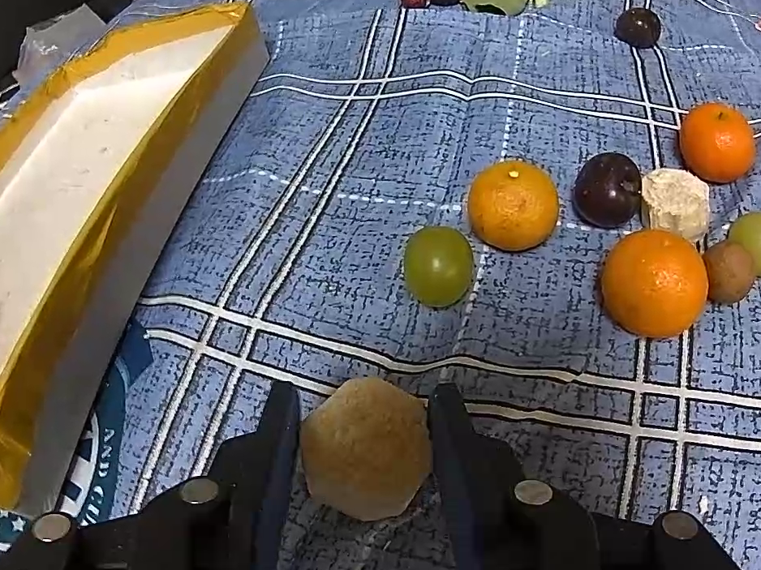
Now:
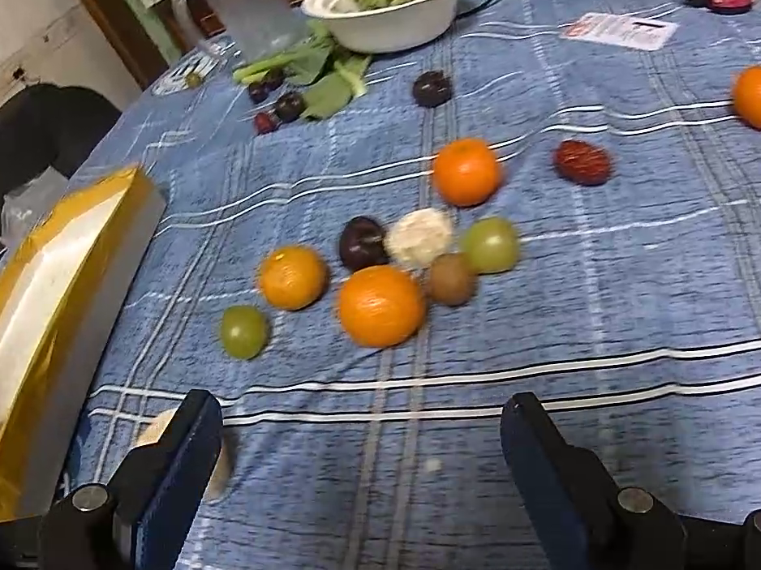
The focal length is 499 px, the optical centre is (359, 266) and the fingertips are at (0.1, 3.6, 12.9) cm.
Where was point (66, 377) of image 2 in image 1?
[117, 271]
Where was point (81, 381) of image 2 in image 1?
[134, 279]
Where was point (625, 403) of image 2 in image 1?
out of view
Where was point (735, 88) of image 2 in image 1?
out of view
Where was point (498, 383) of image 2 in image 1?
out of view
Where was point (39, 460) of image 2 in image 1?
[59, 400]
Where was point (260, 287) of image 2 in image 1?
[468, 206]
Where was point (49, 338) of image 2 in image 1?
[105, 211]
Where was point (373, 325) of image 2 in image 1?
[671, 311]
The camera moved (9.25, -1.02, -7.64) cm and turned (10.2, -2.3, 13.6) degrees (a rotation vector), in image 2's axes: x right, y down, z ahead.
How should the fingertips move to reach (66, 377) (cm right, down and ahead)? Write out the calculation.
In image 1: (117, 271)
Lens distortion: too large to triangulate
Estimated depth: about 25.3 cm
Right of the camera: about -17.2 cm
Down from the camera: about 6.6 cm
From the fingertips = (right, down, depth) - fingertips = (-17.2, 6.6, 25.3) - (0.1, 3.6, 12.9) = (-17.3, 3.0, 12.4) cm
Between the fingers? no
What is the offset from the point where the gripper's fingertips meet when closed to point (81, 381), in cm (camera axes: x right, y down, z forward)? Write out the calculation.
In image 1: (134, 279)
Lens distortion: too large to triangulate
Estimated depth: about 26.4 cm
Right of the camera: about -16.9 cm
Down from the camera: about 7.0 cm
From the fingertips = (right, down, depth) - fingertips = (-16.9, 7.0, 26.4) - (0.1, 3.6, 12.9) = (-17.0, 3.4, 13.5) cm
Between the fingers? no
